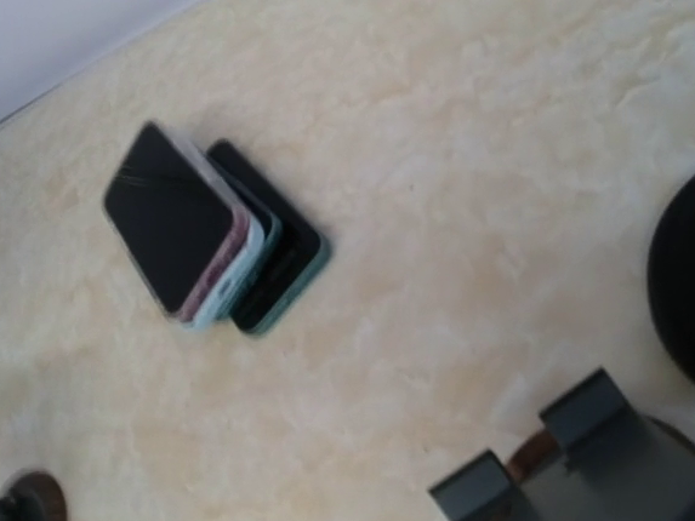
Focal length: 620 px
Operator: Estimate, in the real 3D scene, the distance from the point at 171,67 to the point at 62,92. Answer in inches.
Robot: about 8.0 inches
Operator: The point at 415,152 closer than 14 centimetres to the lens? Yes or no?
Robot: no
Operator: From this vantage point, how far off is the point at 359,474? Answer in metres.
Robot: about 0.272 metres
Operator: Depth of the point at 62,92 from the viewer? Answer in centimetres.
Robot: about 64.8 centimetres
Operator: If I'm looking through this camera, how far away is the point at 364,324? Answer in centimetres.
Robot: about 30.6 centimetres
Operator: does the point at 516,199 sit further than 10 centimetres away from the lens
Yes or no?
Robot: yes
